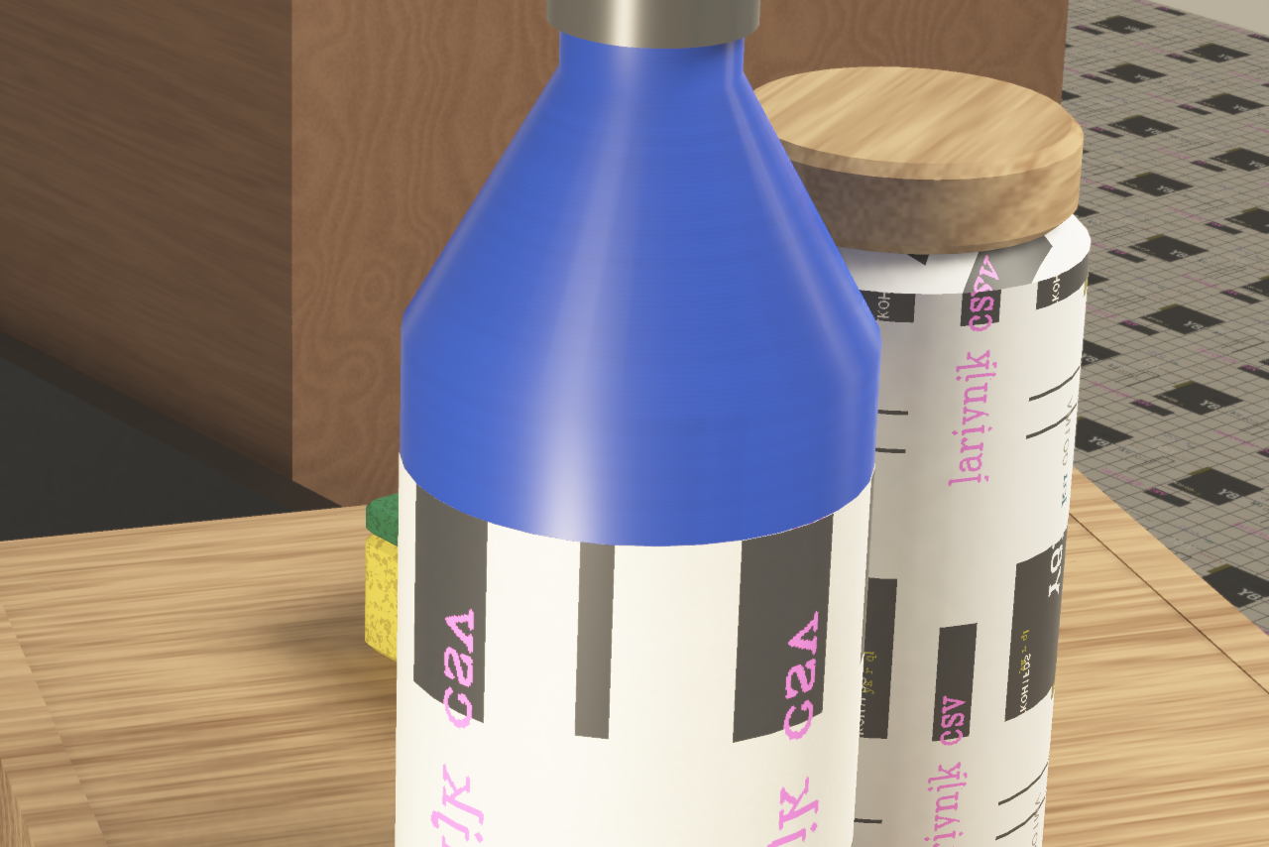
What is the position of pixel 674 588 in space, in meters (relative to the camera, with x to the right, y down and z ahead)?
(0.006, 0.023, 0.528)

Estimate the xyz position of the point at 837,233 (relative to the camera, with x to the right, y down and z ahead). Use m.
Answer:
(0.032, -0.030, 0.598)

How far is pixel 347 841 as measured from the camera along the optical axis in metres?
0.688

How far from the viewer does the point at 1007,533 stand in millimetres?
617

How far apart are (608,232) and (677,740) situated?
0.073m

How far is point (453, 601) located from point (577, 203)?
6.1cm

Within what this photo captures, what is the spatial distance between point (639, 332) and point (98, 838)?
211 mm

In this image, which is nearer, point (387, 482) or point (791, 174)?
point (791, 174)

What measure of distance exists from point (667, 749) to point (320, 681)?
22.3 cm

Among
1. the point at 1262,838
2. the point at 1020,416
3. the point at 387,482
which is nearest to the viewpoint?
the point at 1020,416

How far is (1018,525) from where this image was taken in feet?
2.030

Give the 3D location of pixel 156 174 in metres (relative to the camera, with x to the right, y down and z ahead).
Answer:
(-0.222, -0.116, 1.760)

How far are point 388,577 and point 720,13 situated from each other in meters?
0.254

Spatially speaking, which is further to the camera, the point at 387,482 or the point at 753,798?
the point at 387,482

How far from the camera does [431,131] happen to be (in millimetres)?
1723

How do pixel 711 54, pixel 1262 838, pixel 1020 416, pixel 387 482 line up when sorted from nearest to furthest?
pixel 711 54 → pixel 1020 416 → pixel 1262 838 → pixel 387 482

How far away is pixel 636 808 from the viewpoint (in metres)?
0.540

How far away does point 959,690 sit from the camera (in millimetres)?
624

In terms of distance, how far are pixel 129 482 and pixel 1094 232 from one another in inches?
147.45

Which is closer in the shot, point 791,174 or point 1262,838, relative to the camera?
point 791,174

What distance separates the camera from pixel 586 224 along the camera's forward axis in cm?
52.3

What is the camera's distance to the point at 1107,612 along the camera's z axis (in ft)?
2.600

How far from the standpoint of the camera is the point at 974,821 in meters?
0.635
